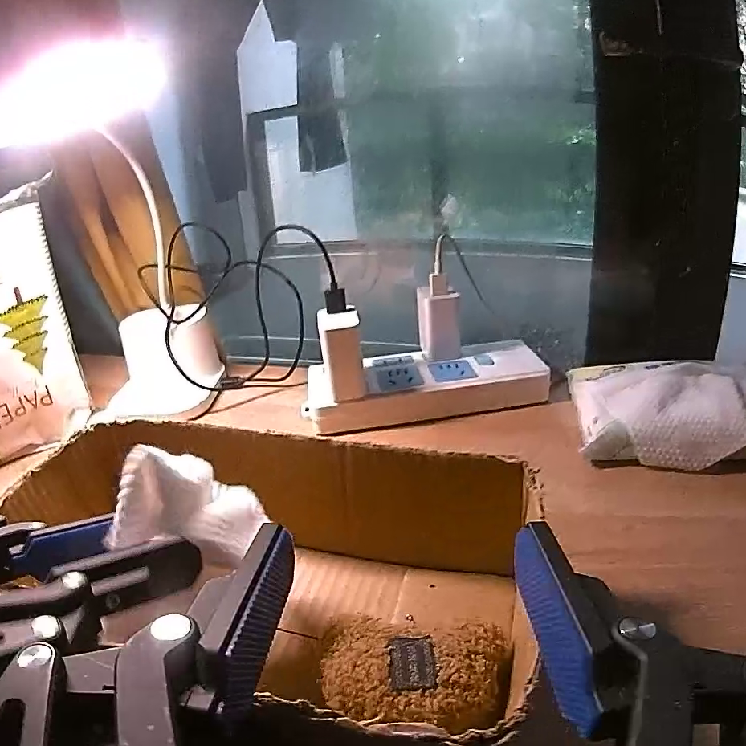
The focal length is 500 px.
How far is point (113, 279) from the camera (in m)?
0.434
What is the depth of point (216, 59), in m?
0.423
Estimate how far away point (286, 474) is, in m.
0.247
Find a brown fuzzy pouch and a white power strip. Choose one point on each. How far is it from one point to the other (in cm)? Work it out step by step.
Brown fuzzy pouch: pixel (411, 666), depth: about 15.9 cm
White power strip: pixel (428, 381), depth: about 37.7 cm
Gap in the image plane: about 11.1 cm
Depth gap = 37.7 - 15.9 = 21.8 cm
Total distance = sqrt(gap in the image plane^2 + depth gap^2) = sqrt(11.1^2 + 21.8^2) = 24.5 cm
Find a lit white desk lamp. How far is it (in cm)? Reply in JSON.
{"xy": [145, 345], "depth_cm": 40.0}
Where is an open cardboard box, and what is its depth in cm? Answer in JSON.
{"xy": [378, 486], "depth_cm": 23.5}
